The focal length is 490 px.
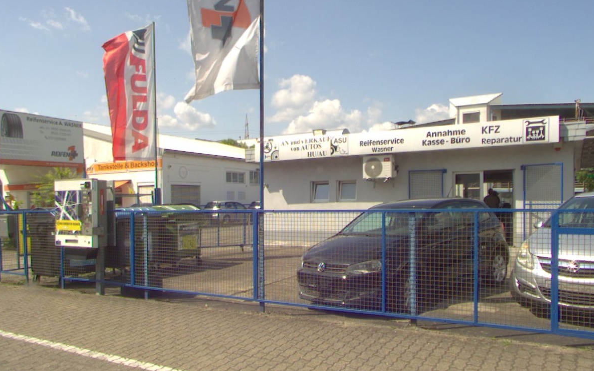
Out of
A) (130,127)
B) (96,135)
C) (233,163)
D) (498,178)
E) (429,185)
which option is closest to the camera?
(130,127)

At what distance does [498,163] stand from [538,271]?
8.65 metres

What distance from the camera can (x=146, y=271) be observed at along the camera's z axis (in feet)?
23.8

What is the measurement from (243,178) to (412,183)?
2372 centimetres

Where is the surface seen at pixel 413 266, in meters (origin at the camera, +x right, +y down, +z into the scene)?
(1.50, 1.01, 6.37)

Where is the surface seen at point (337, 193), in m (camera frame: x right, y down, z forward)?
(1.30, 0.25, 16.08)

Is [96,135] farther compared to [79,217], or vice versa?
[96,135]

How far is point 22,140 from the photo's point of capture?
31.9 ft

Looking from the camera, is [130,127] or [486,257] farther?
[130,127]

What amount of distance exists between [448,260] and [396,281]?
1.22 meters

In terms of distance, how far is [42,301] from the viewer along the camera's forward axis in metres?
7.07

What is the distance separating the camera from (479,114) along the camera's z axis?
7468 cm

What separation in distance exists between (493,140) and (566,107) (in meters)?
65.6

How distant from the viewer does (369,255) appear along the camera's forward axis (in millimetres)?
5472

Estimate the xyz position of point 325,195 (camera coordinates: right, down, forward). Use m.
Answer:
(0.96, 0.33, 16.95)

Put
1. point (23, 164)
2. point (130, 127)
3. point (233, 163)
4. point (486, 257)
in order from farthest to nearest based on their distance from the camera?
point (233, 163) > point (130, 127) > point (23, 164) > point (486, 257)

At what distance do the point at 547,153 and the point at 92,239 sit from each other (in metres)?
11.3

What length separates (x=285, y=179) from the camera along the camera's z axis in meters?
17.0

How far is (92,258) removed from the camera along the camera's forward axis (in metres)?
7.61

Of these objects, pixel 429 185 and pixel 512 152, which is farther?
pixel 429 185

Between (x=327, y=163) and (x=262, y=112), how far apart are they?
32.9ft

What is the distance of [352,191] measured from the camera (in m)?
16.0

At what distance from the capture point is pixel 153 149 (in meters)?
13.0
